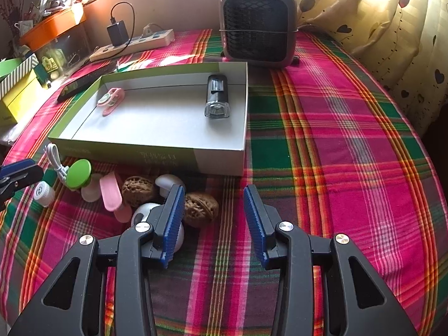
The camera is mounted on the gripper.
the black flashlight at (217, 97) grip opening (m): 0.024
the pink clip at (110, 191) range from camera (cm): 14.1
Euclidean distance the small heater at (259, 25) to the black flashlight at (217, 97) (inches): 5.3
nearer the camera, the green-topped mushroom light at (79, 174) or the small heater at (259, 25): green-topped mushroom light
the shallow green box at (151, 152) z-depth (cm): 15.8
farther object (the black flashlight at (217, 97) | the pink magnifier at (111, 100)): pink magnifier
